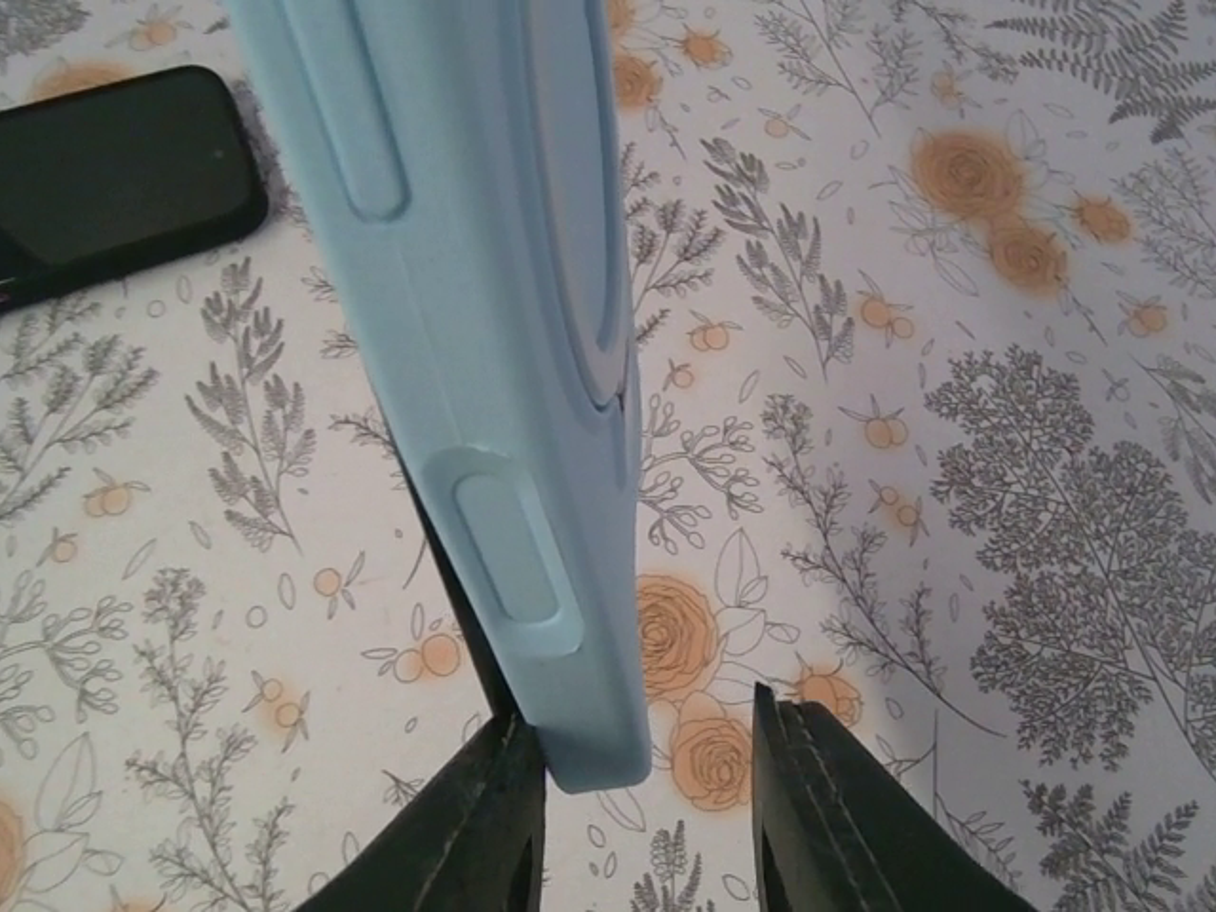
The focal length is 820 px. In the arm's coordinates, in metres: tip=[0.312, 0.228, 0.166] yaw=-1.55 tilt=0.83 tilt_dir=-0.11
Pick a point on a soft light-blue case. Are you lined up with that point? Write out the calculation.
Soft light-blue case: pixel (436, 99)
Spot straight below the gripper: (666, 753)
Offset right in the image ≈ -0.020 m
Offset up in the image ≈ 0.031 m
Image right, in the arm's axes = (cos(yaw), sin(yaw)) = (cos(-1.55), sin(-1.55)) = (0.021, -1.000)
Image up, in the arm's axes = (-sin(yaw), cos(yaw)) = (1.000, 0.021)
Move = offset right × image right + offset up × image up = -0.020 × (0.021, -1.000) + 0.031 × (1.000, 0.021) = (0.031, 0.021) m
New position = tip + move = (0.312, 0.228) + (0.031, 0.021) = (0.343, 0.249) m
Distance to move = √(0.031² + 0.021²) = 0.037 m
Lined up (within 0.02 m)? 0.037 ≥ 0.02, so no
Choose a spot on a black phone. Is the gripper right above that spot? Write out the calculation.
Black phone: pixel (21, 204)
Spot straight below the gripper: (666, 753)
Offset right in the image ≈ -0.205 m
Offset up in the image ≈ 0.182 m
Image right, in the arm's axes = (cos(yaw), sin(yaw)) = (cos(-1.55), sin(-1.55)) = (0.021, -1.000)
Image up, in the arm's axes = (-sin(yaw), cos(yaw)) = (1.000, 0.021)
Move = offset right × image right + offset up × image up = -0.205 × (0.021, -1.000) + 0.182 × (1.000, 0.021) = (0.178, 0.209) m
New position = tip + move = (0.312, 0.228) + (0.178, 0.209) = (0.490, 0.437) m
Distance to move = √(0.178² + 0.209²) = 0.275 m
Lined up (within 0.02 m)? 0.275 ≥ 0.02, so no
